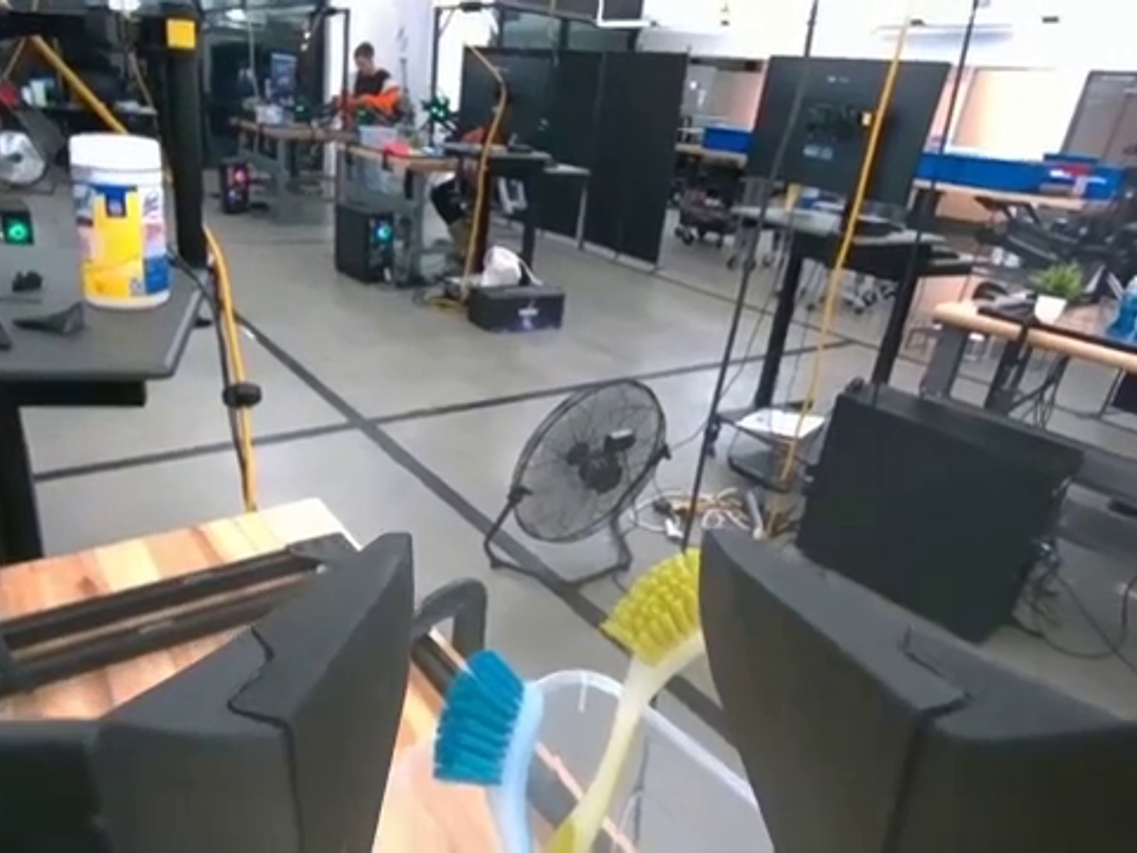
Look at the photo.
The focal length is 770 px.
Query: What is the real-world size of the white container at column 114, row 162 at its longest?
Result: 21.6 cm
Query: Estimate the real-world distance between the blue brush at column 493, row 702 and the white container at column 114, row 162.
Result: 86.0 cm
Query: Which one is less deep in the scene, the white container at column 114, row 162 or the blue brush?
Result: the blue brush
